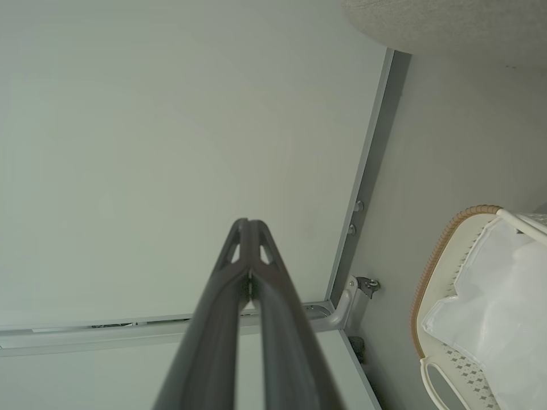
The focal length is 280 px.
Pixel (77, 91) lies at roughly 540mm from the camera.
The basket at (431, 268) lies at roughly 449mm from the camera.
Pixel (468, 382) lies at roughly 460mm from the camera.
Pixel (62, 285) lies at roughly 726mm from the camera.
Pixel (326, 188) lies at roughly 828mm from the camera.
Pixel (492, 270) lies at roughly 446mm from the camera.
